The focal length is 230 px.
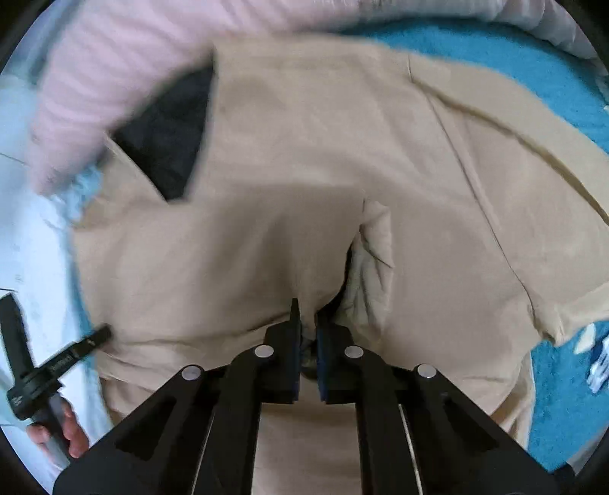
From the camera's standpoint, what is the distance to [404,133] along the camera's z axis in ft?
0.40

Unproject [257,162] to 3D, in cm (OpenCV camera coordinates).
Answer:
(-3.0, -5.5, 14.1)

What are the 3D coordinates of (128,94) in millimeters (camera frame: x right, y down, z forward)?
(-209, -184, 175)

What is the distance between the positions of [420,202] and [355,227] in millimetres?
39

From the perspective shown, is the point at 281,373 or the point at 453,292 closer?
the point at 281,373

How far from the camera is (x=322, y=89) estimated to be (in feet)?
0.44

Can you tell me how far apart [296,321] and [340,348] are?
0.03 meters

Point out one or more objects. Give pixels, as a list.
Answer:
- pink blanket (133, 57)

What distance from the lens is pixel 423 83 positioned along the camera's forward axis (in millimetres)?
115

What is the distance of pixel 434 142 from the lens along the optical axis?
116mm

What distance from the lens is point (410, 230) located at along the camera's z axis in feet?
0.39

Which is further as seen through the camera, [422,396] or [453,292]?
[453,292]

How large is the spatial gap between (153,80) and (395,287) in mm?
297

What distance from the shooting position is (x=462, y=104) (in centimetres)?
10.8

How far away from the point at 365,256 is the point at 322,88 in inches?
4.51

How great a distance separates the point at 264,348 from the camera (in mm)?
80

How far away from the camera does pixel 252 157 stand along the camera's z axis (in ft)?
0.47

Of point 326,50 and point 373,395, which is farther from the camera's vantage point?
point 326,50
